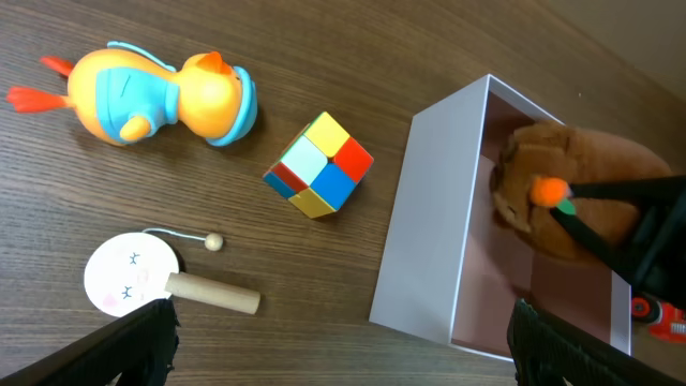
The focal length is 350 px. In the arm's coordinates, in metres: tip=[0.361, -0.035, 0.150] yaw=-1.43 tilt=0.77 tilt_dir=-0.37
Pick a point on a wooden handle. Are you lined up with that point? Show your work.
Wooden handle: at (196, 288)
Where the gripper would land, going straight down: (242, 284)
Error right in the image ≈ -0.029 m
Error up in the image ≈ -0.003 m
Image right, in the arm's axes = (cos(yaw), sin(yaw)) = (cos(-1.43), sin(-1.43)) = (0.140, -0.990)
Image up, in the arm's axes = (-sin(yaw), cos(yaw)) = (0.990, 0.140)
Move = error right × image right + error up × image up = -0.029 × (0.140, -0.990) + (-0.003) × (0.990, 0.140) = (-0.007, 0.028) m
Goal = tip + move = (0.361, -0.035) + (-0.007, 0.028) = (0.354, -0.007) m
Distance to move = √((-0.007)² + 0.028²) = 0.029 m
Lined up (within 0.02 m)? 0.029 ≥ 0.02, so no
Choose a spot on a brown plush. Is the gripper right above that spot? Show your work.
Brown plush: at (551, 149)
Where the gripper would land, going straight down: (242, 284)
Error right in the image ≈ 0.189 m
Error up in the image ≈ 0.093 m
Image right, in the arm's axes = (cos(yaw), sin(yaw)) = (cos(-1.43), sin(-1.43)) = (0.140, -0.990)
Image up, in the arm's axes = (-sin(yaw), cos(yaw)) = (0.990, 0.140)
Move = error right × image right + error up × image up = 0.189 × (0.140, -0.990) + 0.093 × (0.990, 0.140) = (0.119, -0.174) m
Goal = tip + move = (0.361, -0.035) + (0.119, -0.174) = (0.480, -0.209) m
Distance to move = √(0.119² + (-0.174)²) = 0.211 m
Lined up (within 0.02 m)? 0.211 ≥ 0.02, so no
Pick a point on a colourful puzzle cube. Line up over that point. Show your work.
Colourful puzzle cube: at (319, 169)
Where the gripper would land, going straight down: (242, 284)
Error right in the image ≈ 0.039 m
Error up in the image ≈ 0.074 m
Image right, in the arm's axes = (cos(yaw), sin(yaw)) = (cos(-1.43), sin(-1.43)) = (0.140, -0.990)
Image up, in the arm's axes = (-sin(yaw), cos(yaw)) = (0.990, 0.140)
Move = error right × image right + error up × image up = 0.039 × (0.140, -0.990) + 0.074 × (0.990, 0.140) = (0.079, -0.028) m
Goal = tip + move = (0.361, -0.035) + (0.079, -0.028) = (0.440, -0.063) m
Distance to move = √(0.079² + (-0.028)²) = 0.084 m
Lined up before moving (within 0.02 m)? 0.084 ≥ 0.02, so no
